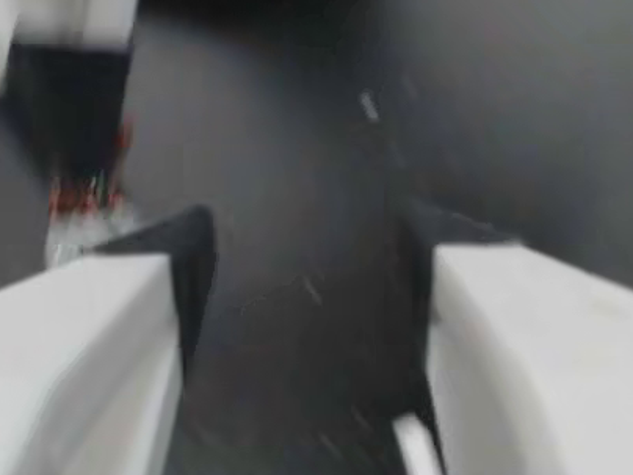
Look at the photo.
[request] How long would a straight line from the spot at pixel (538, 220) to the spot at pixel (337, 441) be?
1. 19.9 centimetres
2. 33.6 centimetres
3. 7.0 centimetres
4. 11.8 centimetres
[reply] 4
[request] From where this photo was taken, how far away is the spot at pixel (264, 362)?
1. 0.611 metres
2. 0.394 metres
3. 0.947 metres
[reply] 2
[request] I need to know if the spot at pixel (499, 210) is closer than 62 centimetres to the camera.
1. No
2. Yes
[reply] 2
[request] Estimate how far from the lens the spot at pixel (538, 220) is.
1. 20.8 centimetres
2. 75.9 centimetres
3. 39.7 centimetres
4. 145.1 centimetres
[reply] 3
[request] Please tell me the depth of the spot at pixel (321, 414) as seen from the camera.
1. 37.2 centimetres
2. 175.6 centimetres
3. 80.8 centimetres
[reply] 1
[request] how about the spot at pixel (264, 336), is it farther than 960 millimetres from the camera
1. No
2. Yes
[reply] 1
